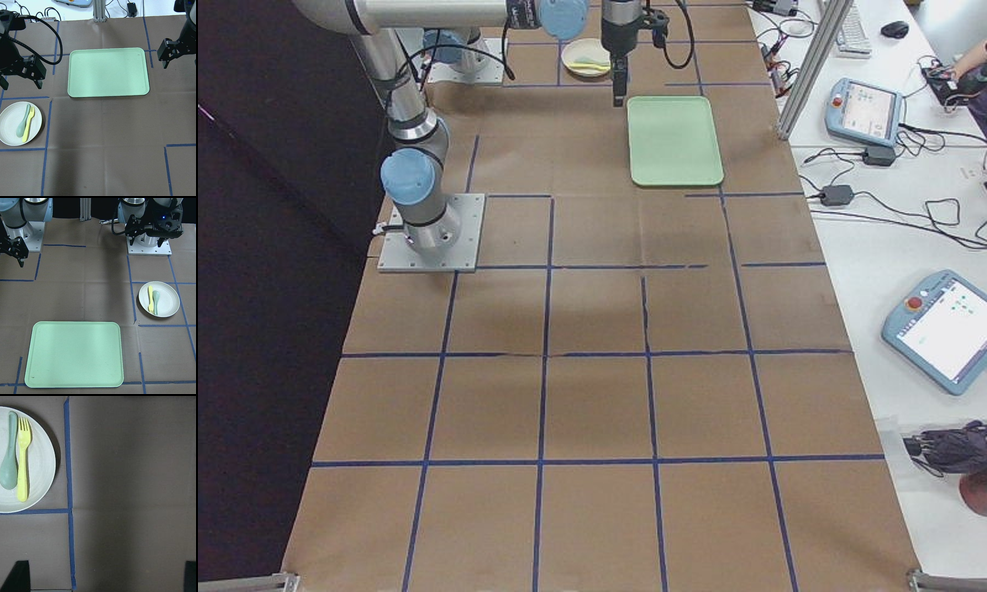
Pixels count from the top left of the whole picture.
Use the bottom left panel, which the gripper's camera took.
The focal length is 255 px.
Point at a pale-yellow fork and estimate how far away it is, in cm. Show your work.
Location: (23, 466)
Opposite edges: (24, 501), (24, 418)
Size in pixels = 501 - 418 = 83 px
Actual size ≈ 16.1 cm
Depth = focal length * actual size / size in pixels = 255 * 16.1 / 83 = 49.5 cm
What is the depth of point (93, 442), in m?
0.49
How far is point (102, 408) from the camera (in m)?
0.47
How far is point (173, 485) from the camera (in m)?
0.51
